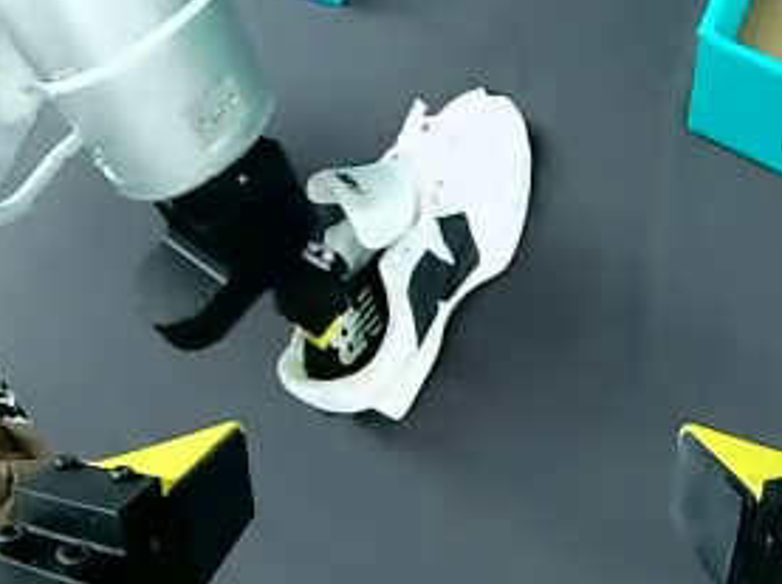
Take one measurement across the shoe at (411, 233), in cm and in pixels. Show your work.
Physical span ~ 23.9 cm
Opposite edges: (380, 412), (432, 115)
Span in the image = sqrt((432 - 380)**2 + (412 - 115)**2) = 302 px
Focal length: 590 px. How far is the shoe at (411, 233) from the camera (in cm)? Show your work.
Distance = focal length * physical span / span in the image = 590 * 23.9 / 302 = 46.7 cm
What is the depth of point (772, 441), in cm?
38.8
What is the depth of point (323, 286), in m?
0.346
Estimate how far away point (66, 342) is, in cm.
61.9
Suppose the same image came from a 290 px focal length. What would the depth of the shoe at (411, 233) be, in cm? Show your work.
Distance = focal length * physical span / span in the image = 290 * 23.9 / 302 = 23.0 cm
